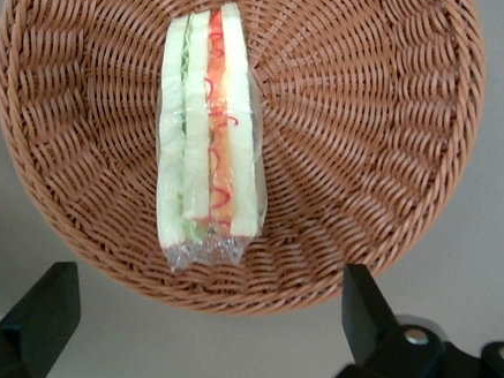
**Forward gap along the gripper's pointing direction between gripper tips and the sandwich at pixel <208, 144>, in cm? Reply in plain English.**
Looking down the gripper's axis, the fingertips are behind the sandwich at pixel <208, 144> by 7.0 cm.

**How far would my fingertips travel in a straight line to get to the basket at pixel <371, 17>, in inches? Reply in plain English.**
Measured from the fingertips, the basket at pixel <371, 17> is 8.0 in away.

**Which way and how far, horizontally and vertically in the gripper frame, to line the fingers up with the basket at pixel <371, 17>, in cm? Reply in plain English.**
The alignment correction needed for the basket at pixel <371, 17> in the gripper's own frame is 9.5 cm right and 10.1 cm up.

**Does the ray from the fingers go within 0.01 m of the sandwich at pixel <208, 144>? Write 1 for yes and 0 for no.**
0

